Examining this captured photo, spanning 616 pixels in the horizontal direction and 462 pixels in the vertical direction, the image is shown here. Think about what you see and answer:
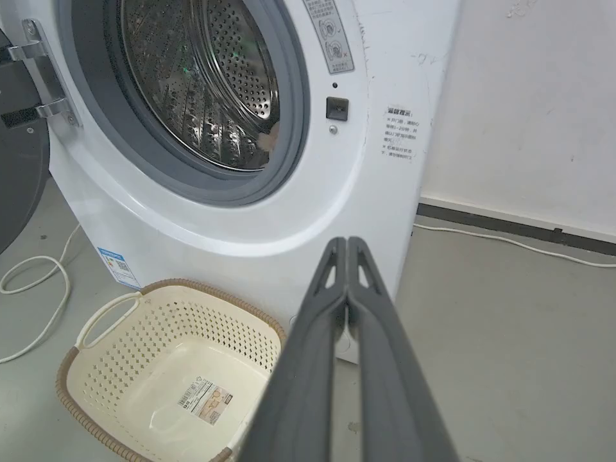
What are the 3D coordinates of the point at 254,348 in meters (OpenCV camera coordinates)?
(-0.096, 0.210, 0.578)

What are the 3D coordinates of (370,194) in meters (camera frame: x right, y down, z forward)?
(0.067, -0.040, 0.334)

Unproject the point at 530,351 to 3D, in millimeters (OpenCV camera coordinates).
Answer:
(451, 247, 593)

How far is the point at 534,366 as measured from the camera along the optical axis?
1.873 feet

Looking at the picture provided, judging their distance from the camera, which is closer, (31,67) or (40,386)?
(31,67)

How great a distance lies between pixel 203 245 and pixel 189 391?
10.62 inches

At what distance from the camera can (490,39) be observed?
0.614m

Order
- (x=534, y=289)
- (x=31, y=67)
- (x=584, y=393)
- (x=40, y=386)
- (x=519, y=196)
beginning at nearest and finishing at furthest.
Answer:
(x=31, y=67) < (x=584, y=393) < (x=40, y=386) < (x=534, y=289) < (x=519, y=196)

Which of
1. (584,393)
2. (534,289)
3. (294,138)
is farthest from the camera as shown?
(534,289)

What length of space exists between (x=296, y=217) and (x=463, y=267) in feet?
1.804

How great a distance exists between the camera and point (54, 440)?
1.756ft

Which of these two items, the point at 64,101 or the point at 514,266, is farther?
the point at 514,266

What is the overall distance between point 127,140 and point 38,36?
0.156m

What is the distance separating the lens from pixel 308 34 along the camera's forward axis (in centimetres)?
28.2

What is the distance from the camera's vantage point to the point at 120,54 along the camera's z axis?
1.528 ft

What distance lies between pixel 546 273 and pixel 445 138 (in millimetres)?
430

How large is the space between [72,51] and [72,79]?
0.158 feet

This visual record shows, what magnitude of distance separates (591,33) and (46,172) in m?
0.982

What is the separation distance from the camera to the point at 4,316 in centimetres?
72.5

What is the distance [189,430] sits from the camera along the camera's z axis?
20.73 inches

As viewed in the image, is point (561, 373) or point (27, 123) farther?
point (561, 373)

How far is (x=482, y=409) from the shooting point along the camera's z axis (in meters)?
0.523

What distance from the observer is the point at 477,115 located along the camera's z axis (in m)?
0.709
